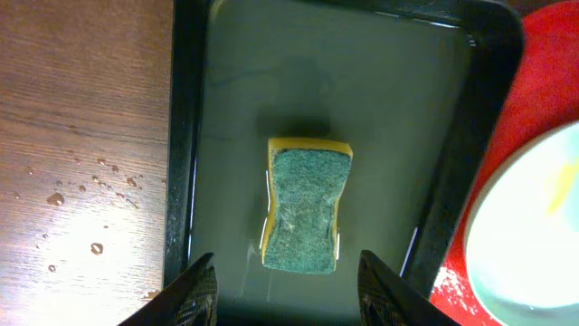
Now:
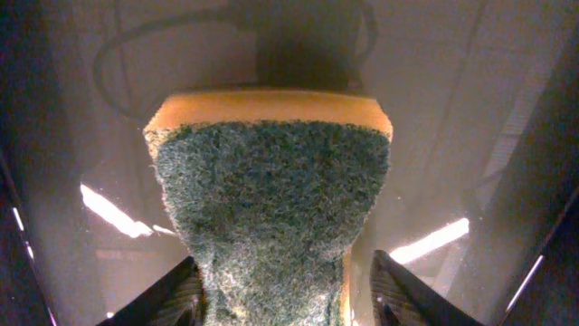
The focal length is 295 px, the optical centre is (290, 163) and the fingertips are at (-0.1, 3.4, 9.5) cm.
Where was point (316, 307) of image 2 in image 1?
[322, 226]
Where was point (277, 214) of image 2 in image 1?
[312, 180]
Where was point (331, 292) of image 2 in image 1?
[329, 220]
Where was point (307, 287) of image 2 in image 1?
[319, 214]
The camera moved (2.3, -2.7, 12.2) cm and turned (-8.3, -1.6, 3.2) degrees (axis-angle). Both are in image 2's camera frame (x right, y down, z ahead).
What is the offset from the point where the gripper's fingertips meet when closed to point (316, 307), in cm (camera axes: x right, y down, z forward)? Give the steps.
Match in image 1: (322, 226)
Lens distortion: small
With the camera's turn undone = (322, 226) rotated by (8.3, 1.6, -3.2) degrees = (332, 180)
Shift in y = 180 - 307 = -127 px
Pixels from centre = 180 - 163 = 17 px
Depth = (focal length * move down - pixels from centre * move ahead) / shift = (295 * (-2.7) - 17 * 12.2) / (-127) = (-796.5 - 207.4) / (-127) = -1003.9 / (-127) = 7.9 cm
Right of the camera = (x - centre x) * depth / focal length = (316 - 290) * 7.9 / 295 = 0.7 cm
Down from the camera = (y - centre y) * depth / focal length = (307 - 163) * 7.9 / 295 = 3.9 cm
Offset = (right, down, depth) - fingertips = (0.7, 3.9, 7.9) - (-0.1, 3.4, 9.5) = (0.8, 0.5, -1.6) cm
Would the fingertips close on that exact spot? yes
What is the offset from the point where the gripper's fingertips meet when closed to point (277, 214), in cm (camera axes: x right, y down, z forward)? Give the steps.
Match in image 1: (312, 180)
Lens distortion: small
With the camera's turn undone = (312, 180) rotated by (8.3, 1.6, -3.2) degrees = (320, 136)
Shift in y = 136 - 214 = -78 px
Pixels from centre = 136 - 163 = -27 px
Depth = (focal length * move down - pixels from centre * move ahead) / shift = (295 * (-2.7) - (-27) * 12.2) / (-78) = (-796.5 - (-329.4)) / (-78) = -467.1 / (-78) = 6.0 cm
Right of the camera = (x - centre x) * depth / focal length = (277 - 290) * 6.0 / 295 = -0.3 cm
Down from the camera = (y - centre y) * depth / focal length = (214 - 163) * 6.0 / 295 = 1.0 cm
Offset = (right, down, depth) - fingertips = (-0.3, 1.0, 6.0) - (-0.1, 3.4, 9.5) = (-0.2, -2.4, -3.5) cm
Would the fingertips close on that exact spot? no
